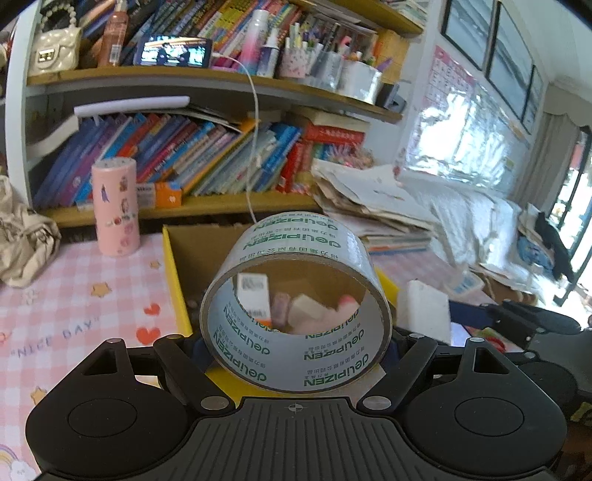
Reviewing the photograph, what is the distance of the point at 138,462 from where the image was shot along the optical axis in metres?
0.036

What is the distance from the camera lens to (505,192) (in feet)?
7.727

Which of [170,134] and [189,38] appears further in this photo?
[170,134]

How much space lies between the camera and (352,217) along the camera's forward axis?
0.641m

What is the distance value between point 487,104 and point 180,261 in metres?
2.094

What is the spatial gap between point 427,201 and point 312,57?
0.881 meters

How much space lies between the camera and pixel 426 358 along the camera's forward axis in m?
0.080

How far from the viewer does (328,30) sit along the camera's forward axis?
460 millimetres

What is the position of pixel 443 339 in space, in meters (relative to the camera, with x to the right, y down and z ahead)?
(0.105, 0.061, 0.174)

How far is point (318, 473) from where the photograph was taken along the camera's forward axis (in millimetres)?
39

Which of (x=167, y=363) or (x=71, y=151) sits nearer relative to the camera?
(x=167, y=363)

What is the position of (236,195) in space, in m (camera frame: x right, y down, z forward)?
(-0.154, -0.154, 0.678)

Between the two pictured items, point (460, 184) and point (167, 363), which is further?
point (460, 184)

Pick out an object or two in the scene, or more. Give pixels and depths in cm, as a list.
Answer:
- pink checked cloth [74,296]: 32.8 cm
- barcode [252,292]: 35.6 cm

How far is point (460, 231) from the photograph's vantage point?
131.8cm

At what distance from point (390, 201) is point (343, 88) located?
30.3 centimetres

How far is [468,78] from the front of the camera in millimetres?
1136

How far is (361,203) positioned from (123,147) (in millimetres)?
519
